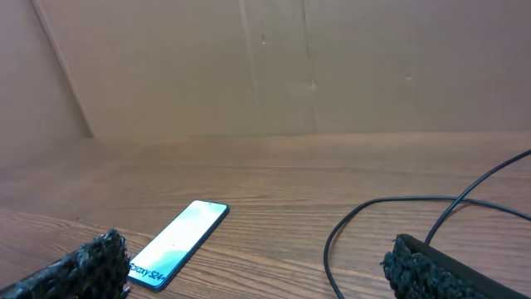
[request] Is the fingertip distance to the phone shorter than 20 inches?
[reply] yes
